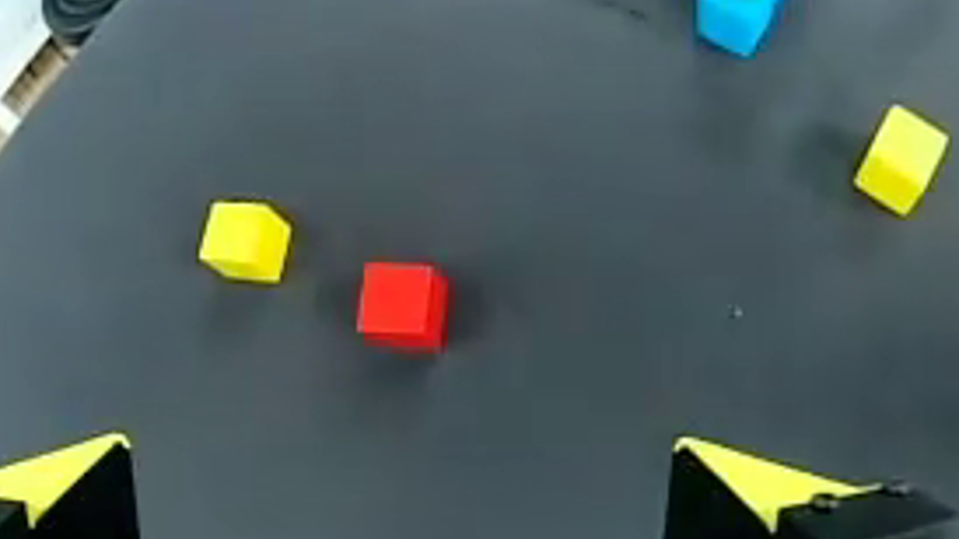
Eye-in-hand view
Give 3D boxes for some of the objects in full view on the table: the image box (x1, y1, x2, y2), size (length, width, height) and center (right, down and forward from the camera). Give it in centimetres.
- yellow cube: [854, 105, 948, 217], [3.7, 3.3, 3.1], [19.0, -4.1, 29.2] cm
- red cube: [357, 262, 448, 350], [3.4, 3.3, 3.0], [-3.0, 1.9, 32.0] cm
- yellow cube: [200, 203, 290, 284], [3.5, 3.1, 3.0], [-11.1, -1.0, 34.7] cm

